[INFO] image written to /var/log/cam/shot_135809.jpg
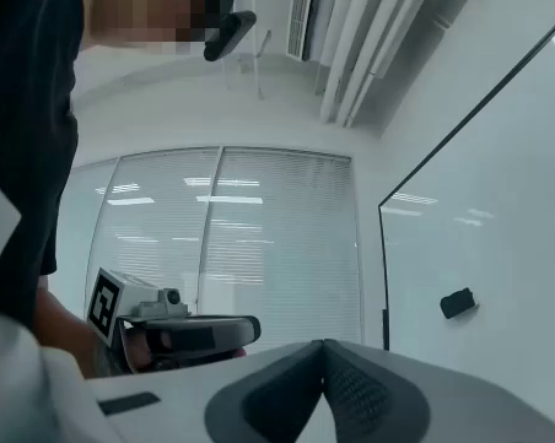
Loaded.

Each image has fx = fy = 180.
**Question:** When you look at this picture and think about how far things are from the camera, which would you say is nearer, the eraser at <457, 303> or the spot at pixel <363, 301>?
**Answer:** the eraser at <457, 303>

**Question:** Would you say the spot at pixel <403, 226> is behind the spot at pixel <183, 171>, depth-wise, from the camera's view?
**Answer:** no

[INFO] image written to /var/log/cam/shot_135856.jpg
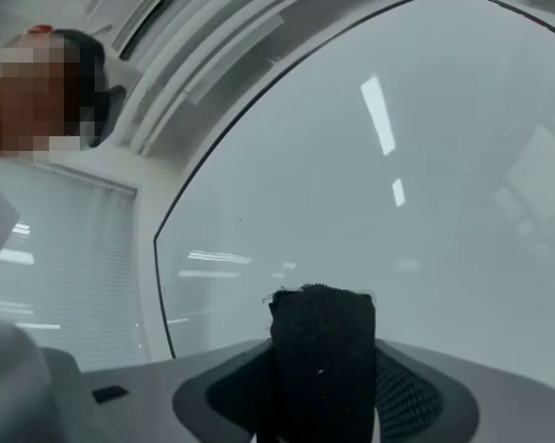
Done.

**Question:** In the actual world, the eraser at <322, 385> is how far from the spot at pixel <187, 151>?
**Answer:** 184.2 centimetres

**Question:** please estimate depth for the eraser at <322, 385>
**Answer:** 6.6 centimetres

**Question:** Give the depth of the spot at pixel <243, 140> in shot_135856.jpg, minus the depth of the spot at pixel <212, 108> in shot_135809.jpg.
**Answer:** -142.4 centimetres

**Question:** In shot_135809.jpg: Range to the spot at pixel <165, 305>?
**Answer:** 19.4 centimetres

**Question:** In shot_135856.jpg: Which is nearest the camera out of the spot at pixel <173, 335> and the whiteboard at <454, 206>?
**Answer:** the whiteboard at <454, 206>

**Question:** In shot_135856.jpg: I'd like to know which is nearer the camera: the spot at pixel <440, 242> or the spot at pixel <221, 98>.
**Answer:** the spot at pixel <440, 242>

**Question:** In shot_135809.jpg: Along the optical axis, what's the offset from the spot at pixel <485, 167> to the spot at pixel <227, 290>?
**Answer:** 90.7 centimetres

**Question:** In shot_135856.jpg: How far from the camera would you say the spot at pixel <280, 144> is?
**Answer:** 31.7 centimetres

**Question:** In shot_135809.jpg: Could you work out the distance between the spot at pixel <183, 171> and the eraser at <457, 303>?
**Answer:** 188.0 centimetres

